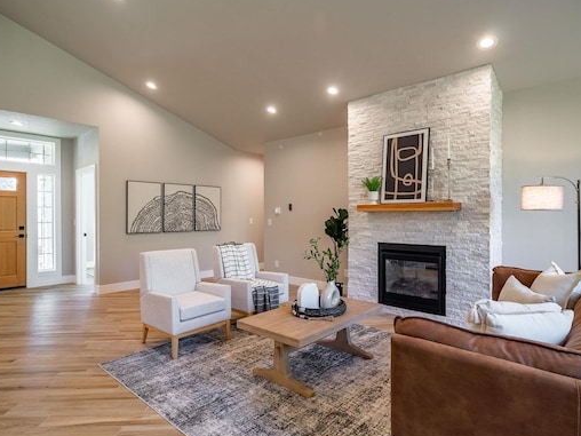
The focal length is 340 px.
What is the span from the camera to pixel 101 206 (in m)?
5.40

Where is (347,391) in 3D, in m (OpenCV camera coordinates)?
(0.41, 1.23, 2.39)

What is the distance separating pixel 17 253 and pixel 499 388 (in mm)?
7003

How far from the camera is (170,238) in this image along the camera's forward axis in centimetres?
627

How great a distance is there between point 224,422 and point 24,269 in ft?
18.3

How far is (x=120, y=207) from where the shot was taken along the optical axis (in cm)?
563

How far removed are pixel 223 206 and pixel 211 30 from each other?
12.4ft

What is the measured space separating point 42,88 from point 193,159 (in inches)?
98.0

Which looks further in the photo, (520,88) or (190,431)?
(520,88)

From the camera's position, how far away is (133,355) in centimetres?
306

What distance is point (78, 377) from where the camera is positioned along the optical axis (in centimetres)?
266

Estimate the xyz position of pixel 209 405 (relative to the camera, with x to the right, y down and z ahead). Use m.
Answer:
(-0.53, 1.24, 2.24)

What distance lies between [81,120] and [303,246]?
4037 mm

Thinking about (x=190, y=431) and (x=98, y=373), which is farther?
(x=98, y=373)

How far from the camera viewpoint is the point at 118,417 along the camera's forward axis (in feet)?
7.00

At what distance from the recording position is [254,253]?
4430mm

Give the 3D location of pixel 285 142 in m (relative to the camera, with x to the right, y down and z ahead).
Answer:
(-0.09, -1.41, 6.35)

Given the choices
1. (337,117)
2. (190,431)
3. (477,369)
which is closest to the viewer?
(477,369)

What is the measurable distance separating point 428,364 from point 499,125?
11.9 ft

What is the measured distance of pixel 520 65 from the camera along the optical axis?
346 centimetres

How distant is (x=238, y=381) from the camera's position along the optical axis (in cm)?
256

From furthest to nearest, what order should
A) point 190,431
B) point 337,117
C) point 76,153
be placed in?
point 76,153, point 337,117, point 190,431
